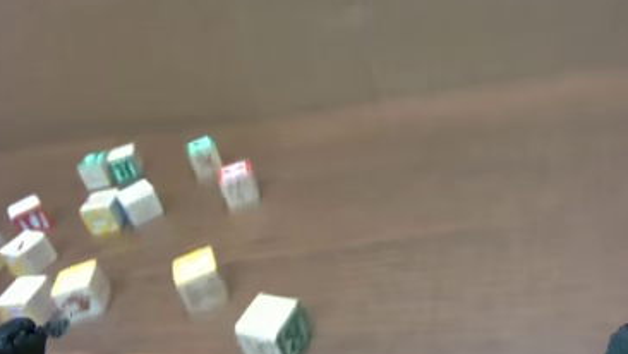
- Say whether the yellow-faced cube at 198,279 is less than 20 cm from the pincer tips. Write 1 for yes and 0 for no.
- 0
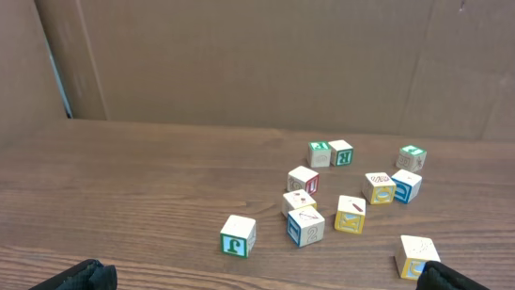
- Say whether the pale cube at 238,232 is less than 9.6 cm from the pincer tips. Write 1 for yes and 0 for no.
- 0
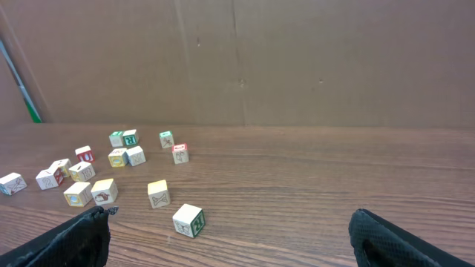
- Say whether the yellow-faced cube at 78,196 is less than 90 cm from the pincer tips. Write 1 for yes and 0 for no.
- 1
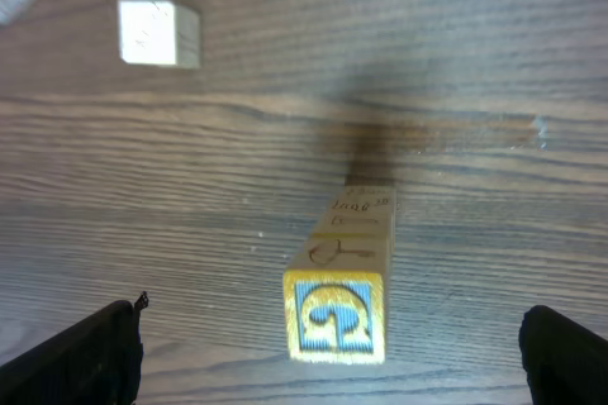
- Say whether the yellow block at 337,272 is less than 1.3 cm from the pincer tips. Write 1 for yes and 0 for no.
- 0
